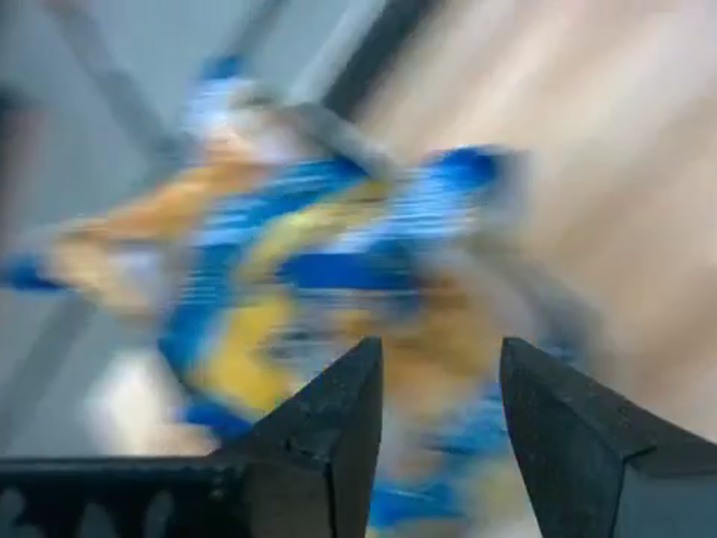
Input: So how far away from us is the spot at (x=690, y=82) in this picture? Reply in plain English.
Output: In camera coordinates, the spot at (x=690, y=82) has a depth of 187 millimeters.
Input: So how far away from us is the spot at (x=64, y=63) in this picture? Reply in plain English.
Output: In camera coordinates, the spot at (x=64, y=63) has a depth of 2087 millimeters.
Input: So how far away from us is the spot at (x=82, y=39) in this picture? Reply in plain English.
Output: In camera coordinates, the spot at (x=82, y=39) has a depth of 2014 millimeters.
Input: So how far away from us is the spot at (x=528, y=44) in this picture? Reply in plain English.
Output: In camera coordinates, the spot at (x=528, y=44) has a depth of 225 millimeters.
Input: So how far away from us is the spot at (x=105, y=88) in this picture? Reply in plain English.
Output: In camera coordinates, the spot at (x=105, y=88) has a depth of 1922 millimeters.
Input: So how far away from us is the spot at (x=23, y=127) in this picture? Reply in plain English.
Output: In camera coordinates, the spot at (x=23, y=127) has a depth of 2264 millimeters.
